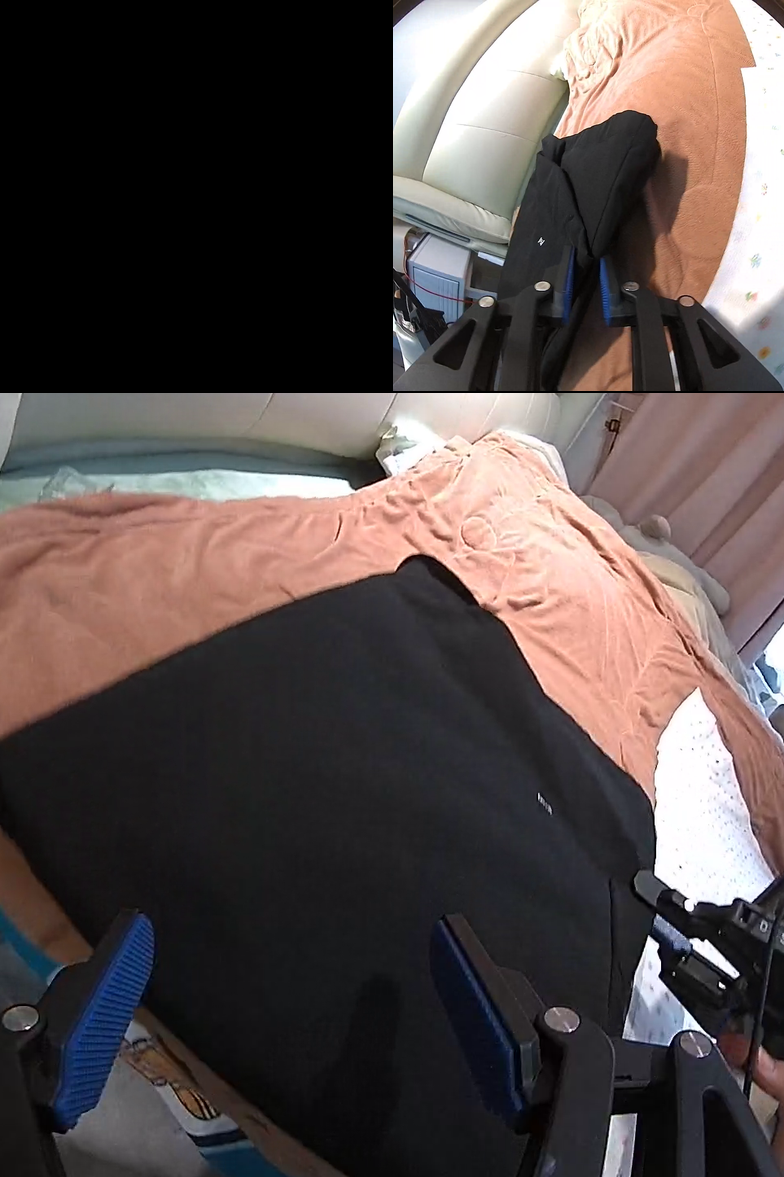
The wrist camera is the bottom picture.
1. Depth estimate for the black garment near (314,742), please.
6.8 inches
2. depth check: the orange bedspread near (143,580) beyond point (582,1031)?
yes
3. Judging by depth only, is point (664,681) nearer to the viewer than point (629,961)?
no
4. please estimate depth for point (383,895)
6.0 inches
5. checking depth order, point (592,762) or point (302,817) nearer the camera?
point (302,817)
